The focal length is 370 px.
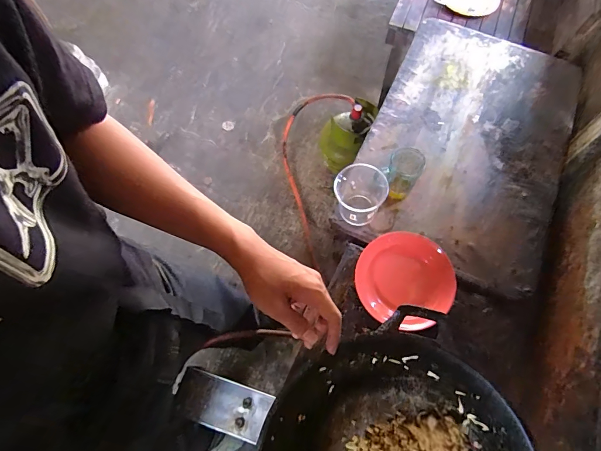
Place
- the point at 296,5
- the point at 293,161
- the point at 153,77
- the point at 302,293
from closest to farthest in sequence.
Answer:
the point at 302,293
the point at 293,161
the point at 153,77
the point at 296,5

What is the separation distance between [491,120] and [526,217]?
283mm

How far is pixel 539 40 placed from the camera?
118.9cm

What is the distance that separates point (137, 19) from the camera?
2.052 meters

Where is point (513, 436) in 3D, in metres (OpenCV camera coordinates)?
(0.299, 0.295, 0.508)

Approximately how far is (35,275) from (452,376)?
54.0 centimetres

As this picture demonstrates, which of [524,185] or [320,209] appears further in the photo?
[320,209]

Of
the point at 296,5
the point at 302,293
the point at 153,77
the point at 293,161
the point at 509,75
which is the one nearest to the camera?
the point at 302,293

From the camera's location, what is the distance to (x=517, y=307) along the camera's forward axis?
2.563 feet

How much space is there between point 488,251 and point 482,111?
0.405m

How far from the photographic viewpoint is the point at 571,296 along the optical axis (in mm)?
748

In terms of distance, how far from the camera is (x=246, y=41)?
189.4 cm

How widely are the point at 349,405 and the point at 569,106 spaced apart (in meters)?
0.964

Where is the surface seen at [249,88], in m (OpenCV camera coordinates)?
(-0.238, -0.646, 1.781)

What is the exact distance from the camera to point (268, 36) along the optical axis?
6.624 feet

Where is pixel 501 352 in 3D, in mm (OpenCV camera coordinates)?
(431, 272, 777)

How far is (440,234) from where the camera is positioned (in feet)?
2.846

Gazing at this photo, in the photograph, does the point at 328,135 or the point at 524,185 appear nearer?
the point at 524,185

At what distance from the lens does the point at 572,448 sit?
59.7 cm

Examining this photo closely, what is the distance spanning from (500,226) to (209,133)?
127.5 cm

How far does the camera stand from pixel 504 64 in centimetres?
105.1

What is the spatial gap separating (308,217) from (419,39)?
0.773 m

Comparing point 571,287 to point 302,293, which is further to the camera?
point 571,287
